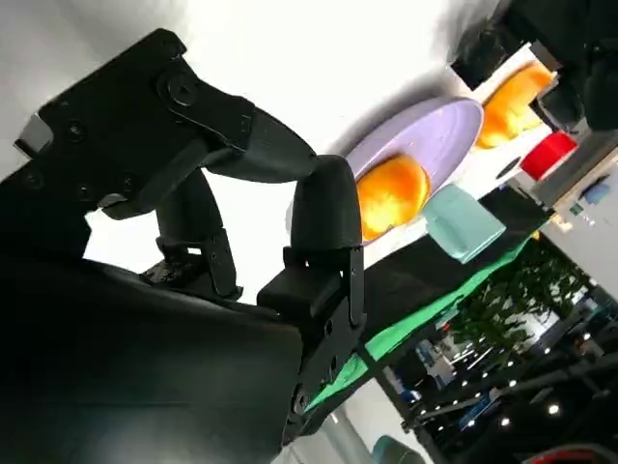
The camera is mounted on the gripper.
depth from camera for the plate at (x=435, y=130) Around 350 millimetres
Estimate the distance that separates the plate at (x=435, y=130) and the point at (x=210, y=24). Around 252 millimetres
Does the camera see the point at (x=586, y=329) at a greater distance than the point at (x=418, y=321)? Yes
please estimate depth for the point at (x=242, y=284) Around 377 millimetres
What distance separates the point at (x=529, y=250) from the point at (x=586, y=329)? Around 1180 millimetres
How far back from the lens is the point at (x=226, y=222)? Around 267 millimetres
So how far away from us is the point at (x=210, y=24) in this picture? Around 152 millimetres
